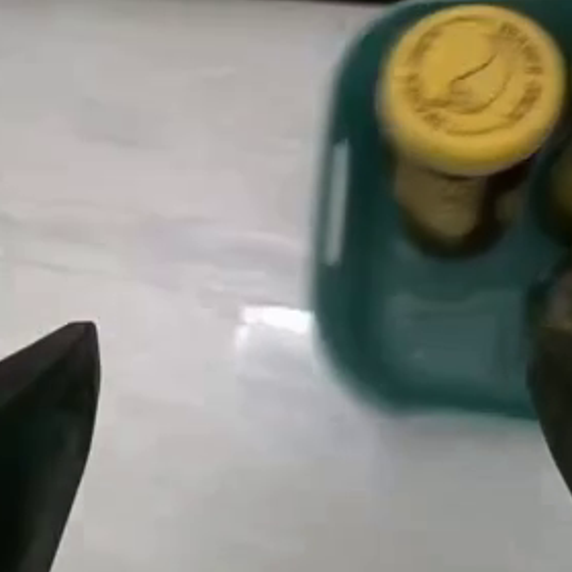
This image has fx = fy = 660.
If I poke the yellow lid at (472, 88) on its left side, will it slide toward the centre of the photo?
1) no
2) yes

1

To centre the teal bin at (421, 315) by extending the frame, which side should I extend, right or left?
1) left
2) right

2

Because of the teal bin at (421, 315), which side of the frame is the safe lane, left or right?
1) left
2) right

1

